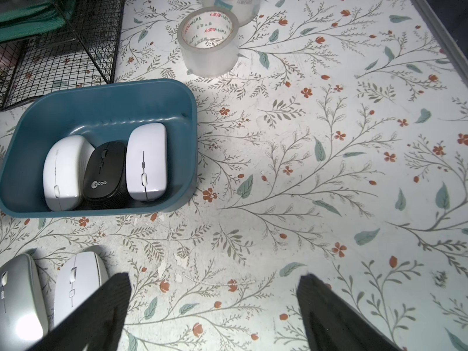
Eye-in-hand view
Robot: what's my move to the dark teal storage box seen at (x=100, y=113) in my own frame, on all axes? (Unit: millimeters) No need to be exact. Use a full sentence. Head 182 millimeters to the left, 27 millimeters up and 247 millimeters forward.
What is the Euclidean distance from the gripper fingertips to the grey mouse seen at (x=16, y=313)? (Unit: millimeters) No need to be exact. Tell me briefly. 278 millimeters, roughly.
Based on this wrist cam shot, is the white mouse seen at (x=71, y=151) left of where the TCP is now? Yes.
How far in front of the tool tip does the white mouse seen at (x=71, y=151) sit along the tool axis, ignoring sideways offset? (Unit: millimeters) No need to be exact. Tell me briefly. 195 millimeters forward.
